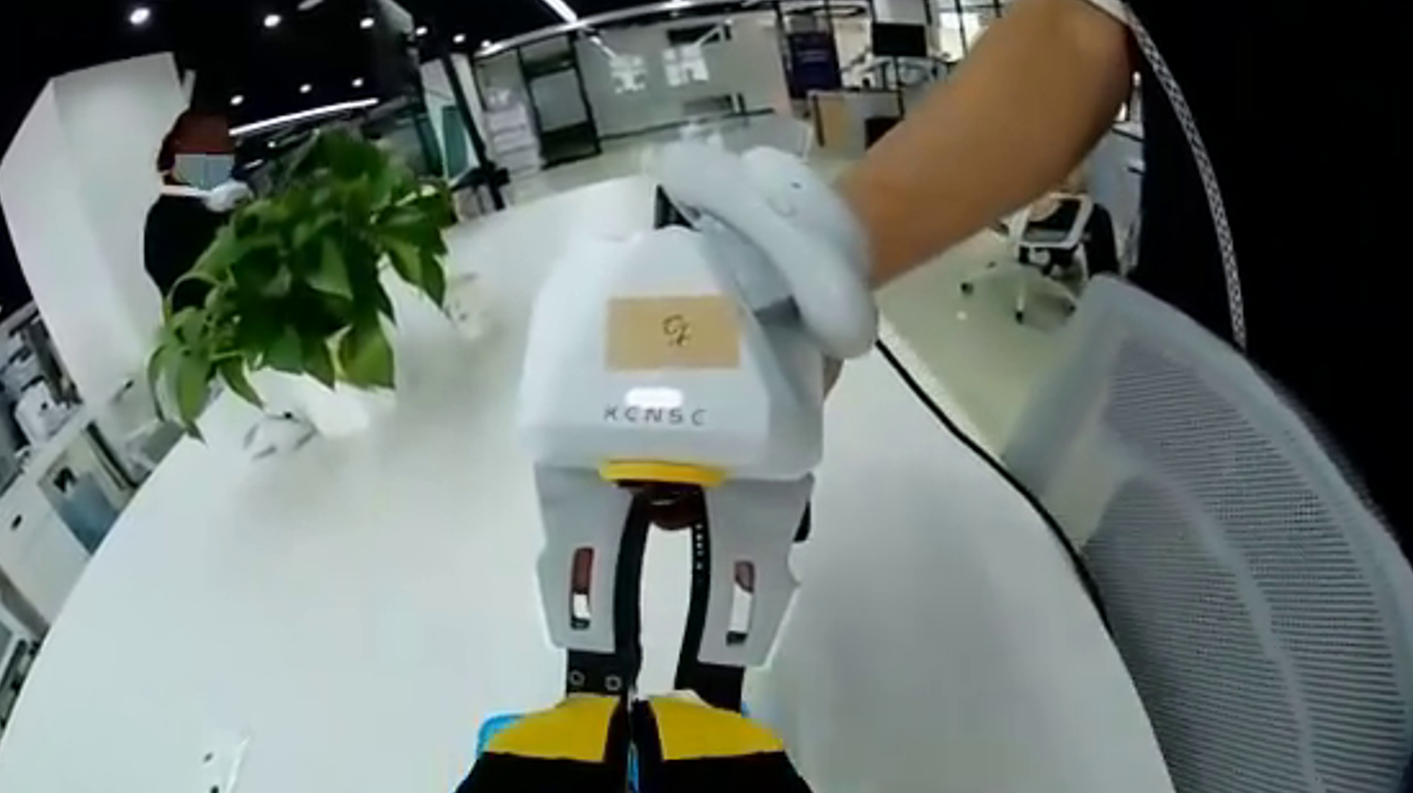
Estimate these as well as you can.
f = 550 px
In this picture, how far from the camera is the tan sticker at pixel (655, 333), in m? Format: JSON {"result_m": 0.102}
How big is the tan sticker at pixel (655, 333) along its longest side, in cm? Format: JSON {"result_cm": 2.5}
